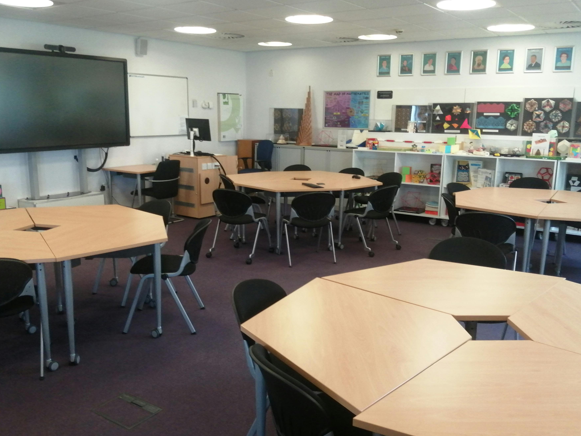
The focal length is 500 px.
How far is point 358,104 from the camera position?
28.0ft

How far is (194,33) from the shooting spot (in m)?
7.33

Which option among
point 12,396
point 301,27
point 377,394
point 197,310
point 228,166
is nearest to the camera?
point 377,394

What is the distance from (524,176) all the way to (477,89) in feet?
4.74

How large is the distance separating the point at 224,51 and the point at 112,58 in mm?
2815

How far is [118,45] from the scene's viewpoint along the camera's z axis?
749 cm

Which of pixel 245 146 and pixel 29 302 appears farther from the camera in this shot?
pixel 245 146

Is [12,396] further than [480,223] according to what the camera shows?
No

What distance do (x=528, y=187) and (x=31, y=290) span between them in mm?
5502

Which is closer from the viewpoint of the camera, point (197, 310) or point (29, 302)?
point (29, 302)

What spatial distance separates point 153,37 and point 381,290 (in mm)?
6729

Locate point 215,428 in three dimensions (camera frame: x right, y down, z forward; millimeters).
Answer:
(-397, 1116, 2649)

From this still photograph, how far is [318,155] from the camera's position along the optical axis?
8.79m

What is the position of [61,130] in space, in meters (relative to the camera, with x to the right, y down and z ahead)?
(-3.01, -1.15, 6.60)

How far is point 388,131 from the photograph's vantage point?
325 inches

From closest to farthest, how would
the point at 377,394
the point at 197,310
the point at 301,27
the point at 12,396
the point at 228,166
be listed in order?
the point at 377,394 < the point at 12,396 < the point at 197,310 < the point at 301,27 < the point at 228,166

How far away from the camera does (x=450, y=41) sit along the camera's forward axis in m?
7.61

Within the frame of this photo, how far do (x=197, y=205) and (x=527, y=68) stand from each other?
17.0 ft

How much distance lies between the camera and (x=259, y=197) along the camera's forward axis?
652 centimetres

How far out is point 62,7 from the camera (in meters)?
5.50

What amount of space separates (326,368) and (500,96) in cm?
666

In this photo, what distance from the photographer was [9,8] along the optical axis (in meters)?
5.61

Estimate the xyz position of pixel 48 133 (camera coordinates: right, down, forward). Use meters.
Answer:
(-3.12, -1.08, 6.46)
